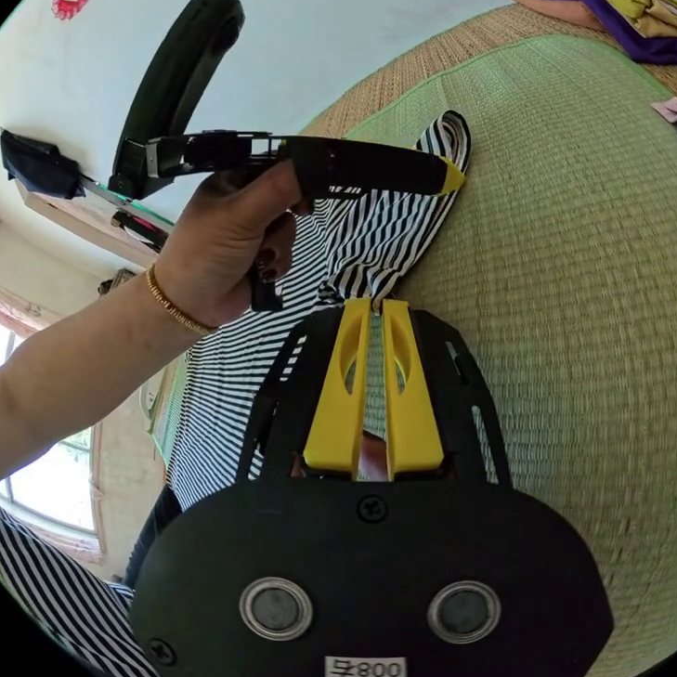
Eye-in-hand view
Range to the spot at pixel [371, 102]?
358 mm

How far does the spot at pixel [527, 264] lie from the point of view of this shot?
123 mm

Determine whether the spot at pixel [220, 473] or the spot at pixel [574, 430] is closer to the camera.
the spot at pixel [574, 430]

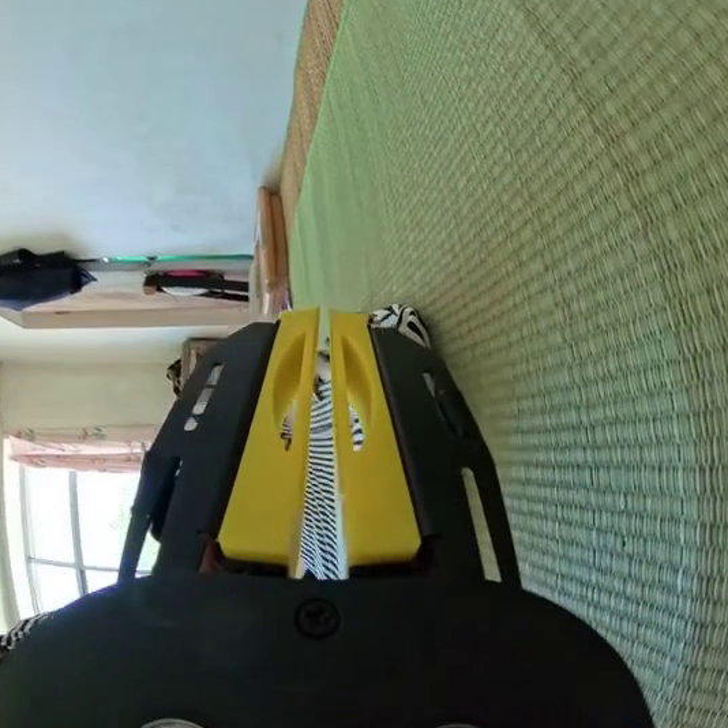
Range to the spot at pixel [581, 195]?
123 mm

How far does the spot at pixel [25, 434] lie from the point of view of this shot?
2622 mm

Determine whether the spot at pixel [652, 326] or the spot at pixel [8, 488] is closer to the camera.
the spot at pixel [652, 326]

